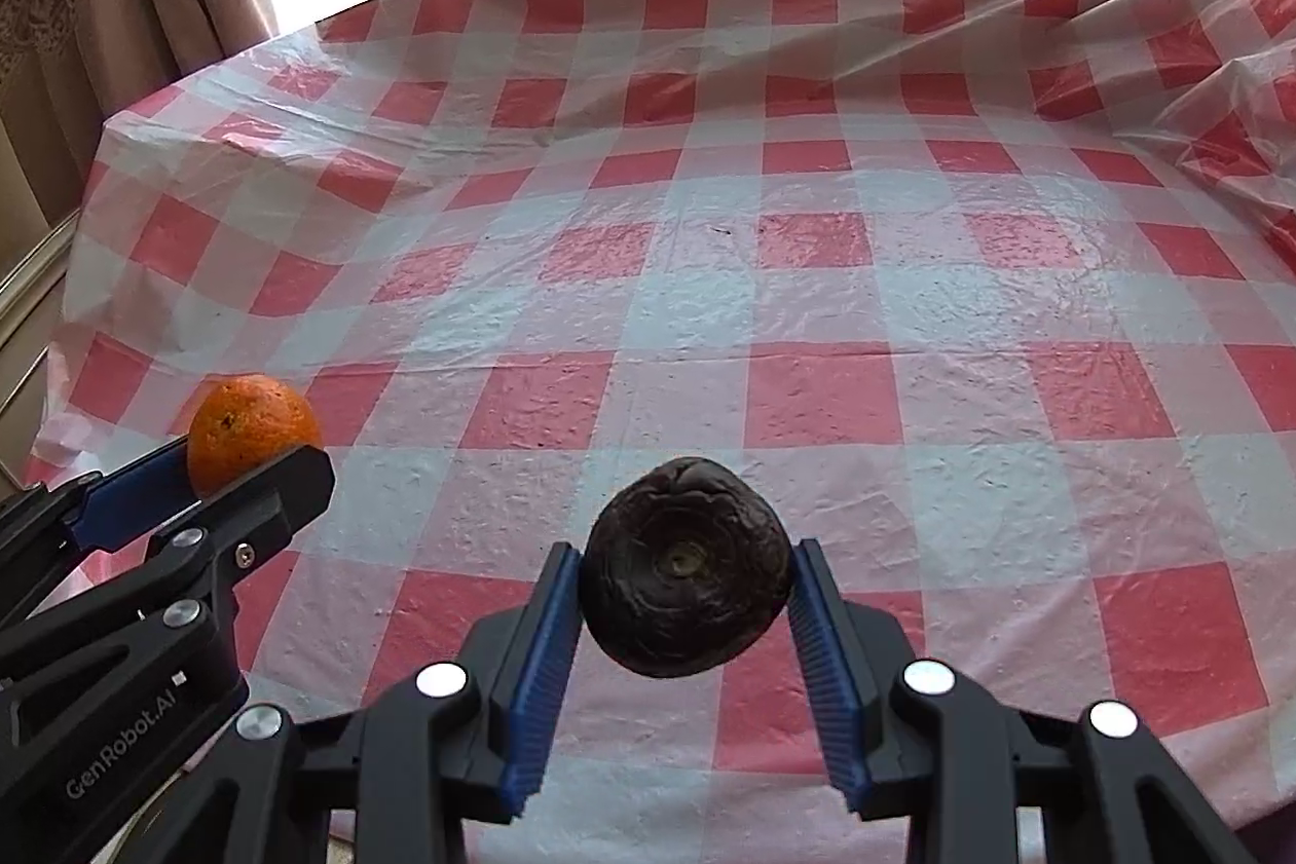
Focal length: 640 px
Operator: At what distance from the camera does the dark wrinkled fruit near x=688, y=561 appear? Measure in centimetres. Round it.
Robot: 11
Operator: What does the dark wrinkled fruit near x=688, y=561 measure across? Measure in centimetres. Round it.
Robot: 4
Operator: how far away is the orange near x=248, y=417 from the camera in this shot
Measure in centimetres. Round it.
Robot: 13
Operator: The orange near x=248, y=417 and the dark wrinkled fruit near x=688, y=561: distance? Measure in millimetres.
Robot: 113
